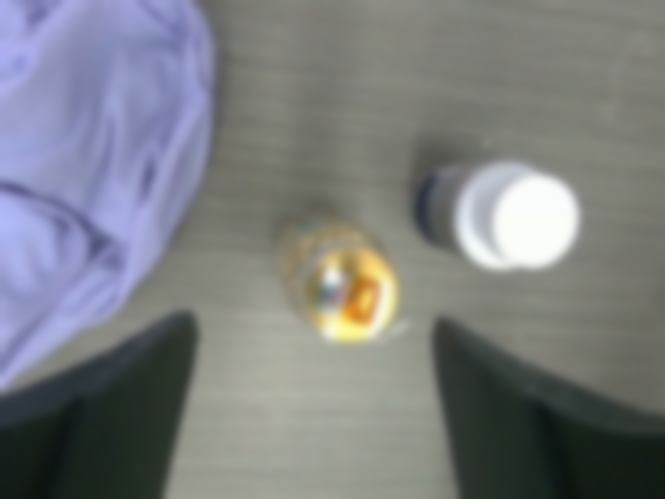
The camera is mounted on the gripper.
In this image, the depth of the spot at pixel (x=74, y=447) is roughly 7.3 centimeters.
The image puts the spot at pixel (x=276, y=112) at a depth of 26.1 centimeters.
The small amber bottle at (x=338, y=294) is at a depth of 18.3 centimeters.
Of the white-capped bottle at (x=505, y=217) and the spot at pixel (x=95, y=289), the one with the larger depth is the spot at pixel (x=95, y=289).
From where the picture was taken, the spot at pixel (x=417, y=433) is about 30.7 centimeters away.
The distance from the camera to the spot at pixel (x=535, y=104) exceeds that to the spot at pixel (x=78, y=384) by 19.9 centimeters.
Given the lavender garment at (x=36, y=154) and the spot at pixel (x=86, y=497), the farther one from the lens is the lavender garment at (x=36, y=154).
